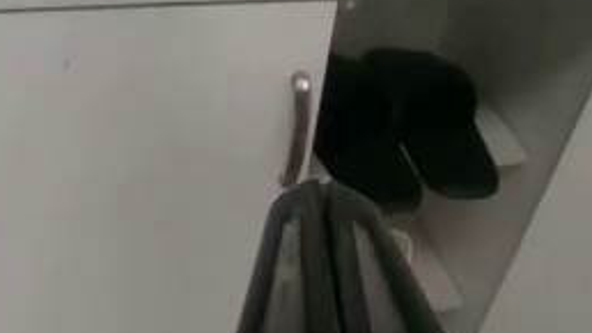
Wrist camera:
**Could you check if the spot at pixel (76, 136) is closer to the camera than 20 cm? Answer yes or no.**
No.

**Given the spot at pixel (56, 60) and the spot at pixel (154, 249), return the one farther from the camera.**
The spot at pixel (154, 249).

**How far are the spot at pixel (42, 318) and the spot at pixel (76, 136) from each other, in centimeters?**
17.0 cm.

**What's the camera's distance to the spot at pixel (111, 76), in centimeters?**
44.5 cm.

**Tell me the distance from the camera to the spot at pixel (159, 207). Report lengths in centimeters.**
52.4 cm.

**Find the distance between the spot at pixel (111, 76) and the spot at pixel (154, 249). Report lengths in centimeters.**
15.3 cm.

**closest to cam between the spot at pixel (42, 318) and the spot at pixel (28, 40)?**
The spot at pixel (28, 40).

